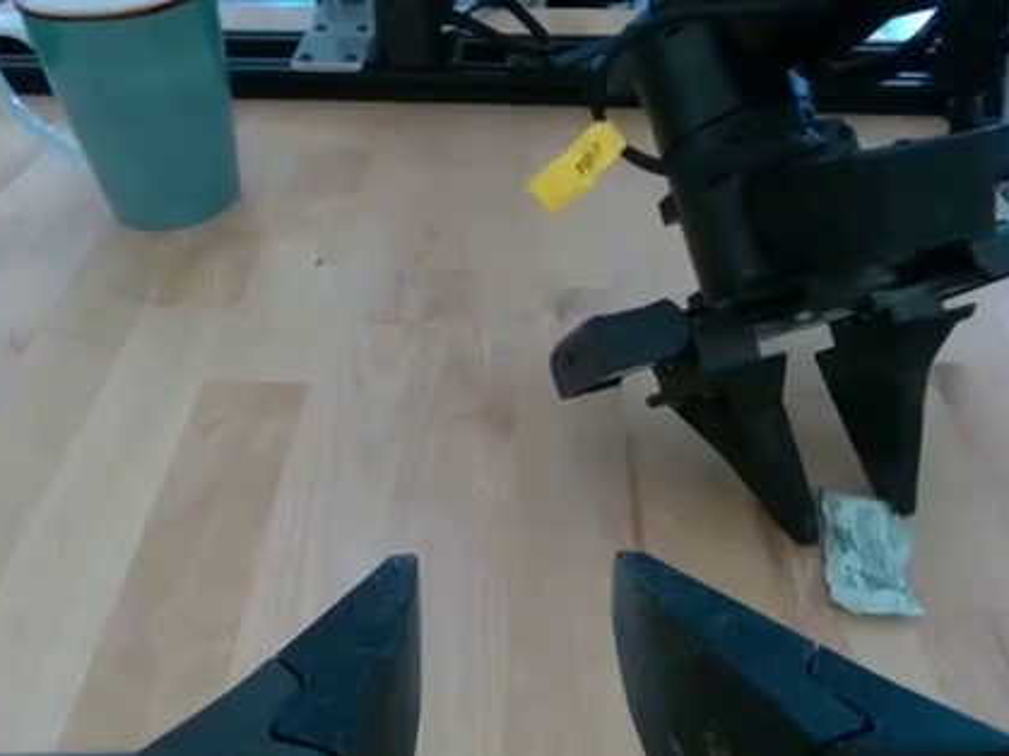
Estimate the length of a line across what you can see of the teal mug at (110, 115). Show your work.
Physical span: about 12.5 cm
Opposite edges: (10, 115), (232, 115)
Span in pixels = 232 - 10 = 222 px
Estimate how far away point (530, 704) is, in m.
0.250
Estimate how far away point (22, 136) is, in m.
0.520
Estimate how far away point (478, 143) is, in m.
0.498
